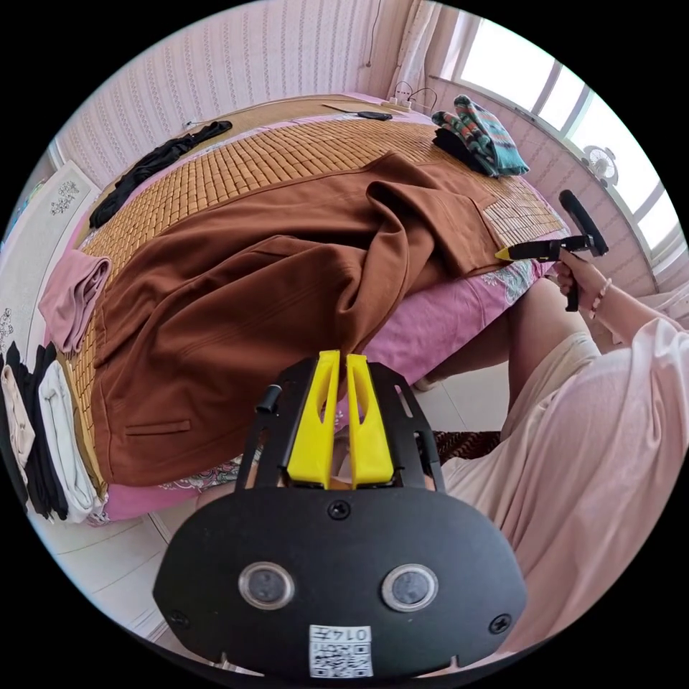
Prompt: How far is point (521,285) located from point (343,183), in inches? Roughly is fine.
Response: 15 in.

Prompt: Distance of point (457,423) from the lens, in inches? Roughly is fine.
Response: 25 in.

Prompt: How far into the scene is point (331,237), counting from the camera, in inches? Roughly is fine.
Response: 9 in.

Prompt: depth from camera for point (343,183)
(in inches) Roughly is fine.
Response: 11 in.

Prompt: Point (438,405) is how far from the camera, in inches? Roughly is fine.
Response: 25 in.

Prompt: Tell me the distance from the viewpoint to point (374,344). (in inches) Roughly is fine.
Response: 8 in.

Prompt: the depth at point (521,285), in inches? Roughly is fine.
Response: 11 in.

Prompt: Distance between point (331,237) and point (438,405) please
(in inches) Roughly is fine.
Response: 25 in.

